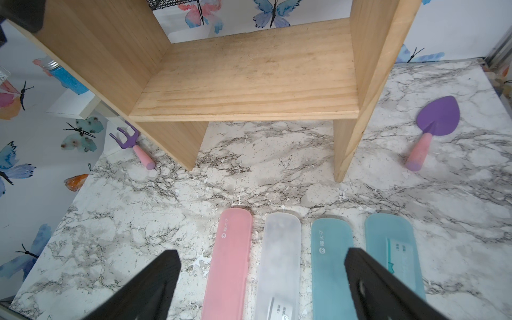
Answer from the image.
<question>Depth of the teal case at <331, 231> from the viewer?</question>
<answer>35 centimeters</answer>
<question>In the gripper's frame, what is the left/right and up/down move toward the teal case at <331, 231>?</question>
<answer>14 centimeters right and 18 centimeters down</answer>
